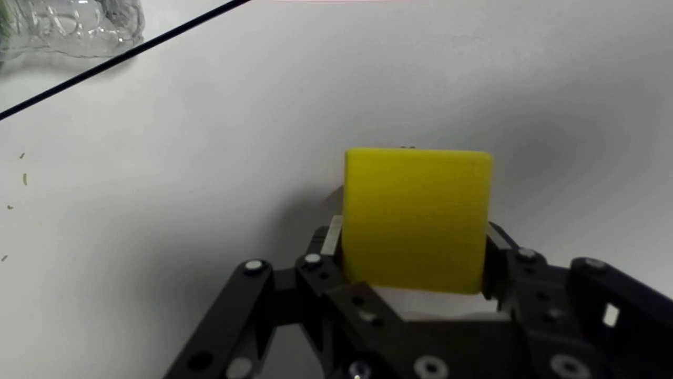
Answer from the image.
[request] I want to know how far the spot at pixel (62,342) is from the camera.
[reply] approx. 31.0 cm
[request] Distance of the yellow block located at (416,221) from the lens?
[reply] approx. 13.7 cm
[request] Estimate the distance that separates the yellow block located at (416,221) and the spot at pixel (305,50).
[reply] approx. 19.4 cm
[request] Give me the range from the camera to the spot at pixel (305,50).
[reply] approx. 28.0 cm
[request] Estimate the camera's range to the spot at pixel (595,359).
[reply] approx. 7.2 cm
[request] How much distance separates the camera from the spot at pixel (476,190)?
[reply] approx. 13.2 cm
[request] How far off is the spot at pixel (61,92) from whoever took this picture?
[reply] approx. 29.6 cm
